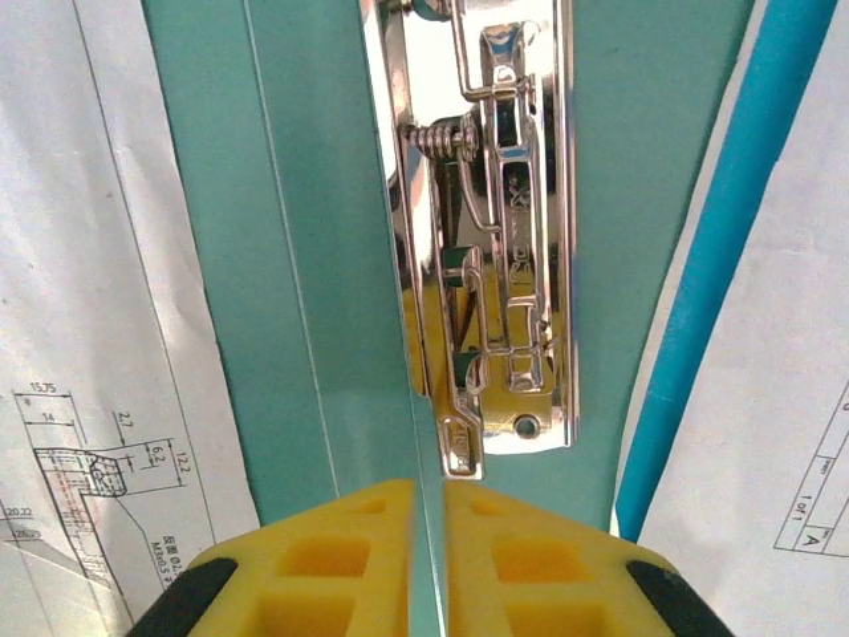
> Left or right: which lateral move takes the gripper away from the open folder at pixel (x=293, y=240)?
right
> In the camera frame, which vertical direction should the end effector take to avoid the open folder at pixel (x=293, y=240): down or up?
down
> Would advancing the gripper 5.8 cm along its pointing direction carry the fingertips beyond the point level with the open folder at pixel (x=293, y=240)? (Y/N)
Y.
